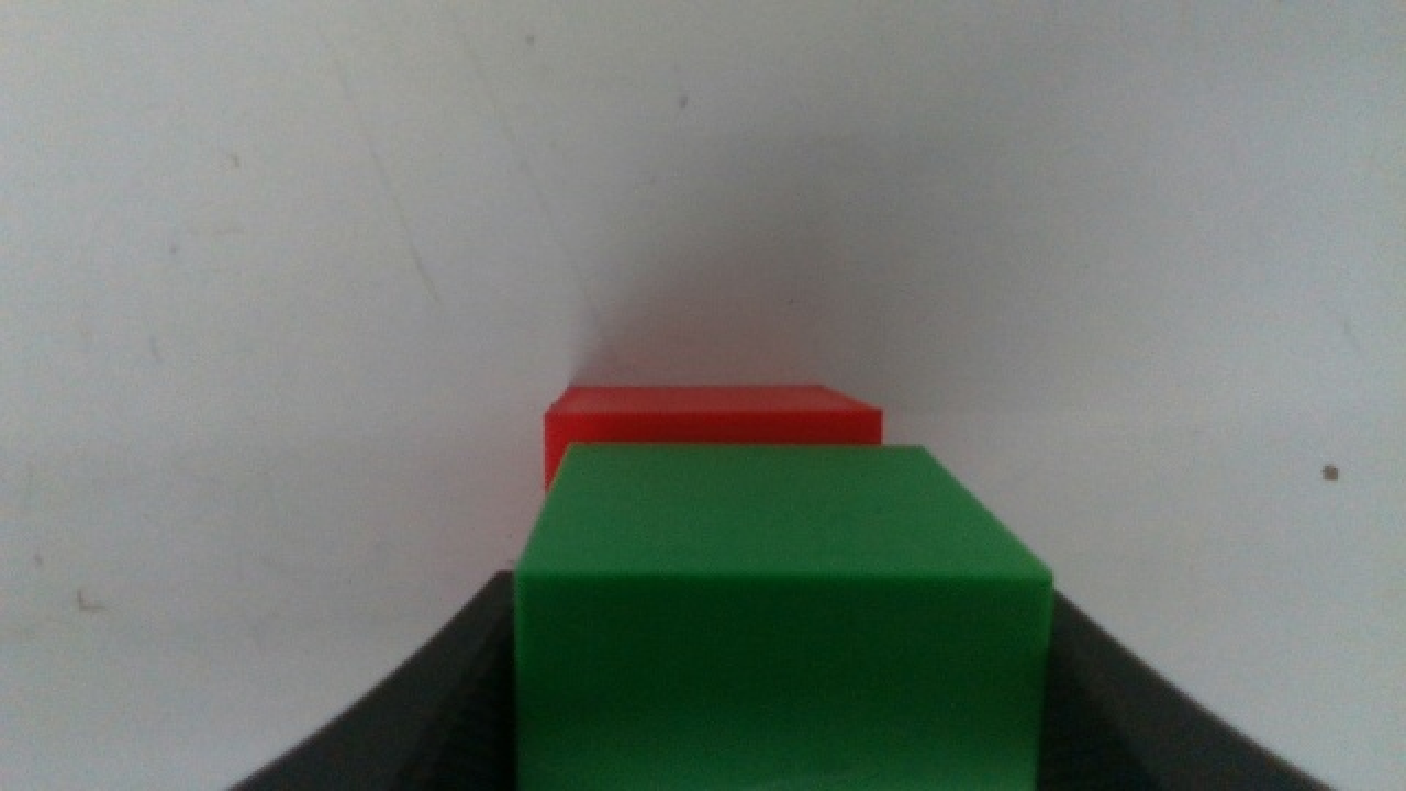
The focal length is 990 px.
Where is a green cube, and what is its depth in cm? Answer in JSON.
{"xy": [783, 600], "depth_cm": 9.9}
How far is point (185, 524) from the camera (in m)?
0.187
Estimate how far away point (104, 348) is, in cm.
18.1
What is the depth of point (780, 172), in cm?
18.7
